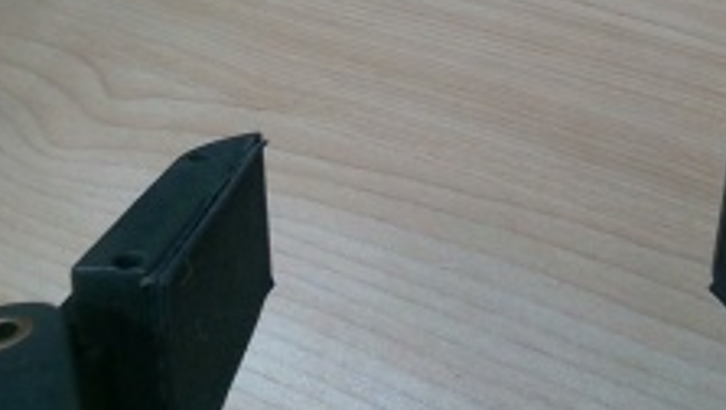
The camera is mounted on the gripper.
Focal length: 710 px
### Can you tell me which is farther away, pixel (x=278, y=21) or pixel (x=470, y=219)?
Pixel (x=278, y=21)

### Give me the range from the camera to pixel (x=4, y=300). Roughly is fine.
8 inches

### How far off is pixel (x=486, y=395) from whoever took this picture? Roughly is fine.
7 inches

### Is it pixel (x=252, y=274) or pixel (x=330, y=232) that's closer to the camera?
Pixel (x=252, y=274)

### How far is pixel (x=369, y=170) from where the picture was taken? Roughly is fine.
8 inches

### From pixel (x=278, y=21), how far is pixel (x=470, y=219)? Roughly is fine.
5 inches

